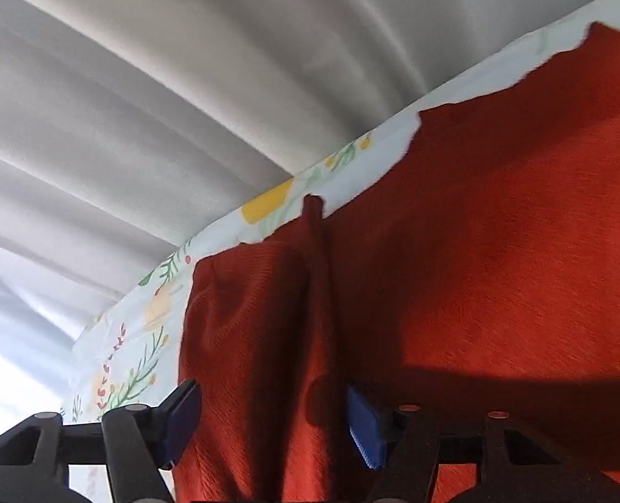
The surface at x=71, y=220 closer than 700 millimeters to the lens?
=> Yes.
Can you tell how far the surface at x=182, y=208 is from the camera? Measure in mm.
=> Around 414 millimeters.
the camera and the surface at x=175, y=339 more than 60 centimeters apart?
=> No.
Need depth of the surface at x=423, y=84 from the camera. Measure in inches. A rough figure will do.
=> Around 12 inches.
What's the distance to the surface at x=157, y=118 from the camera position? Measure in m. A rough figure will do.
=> Around 0.33 meters.
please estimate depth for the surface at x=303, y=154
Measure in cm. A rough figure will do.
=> Around 34 centimeters.
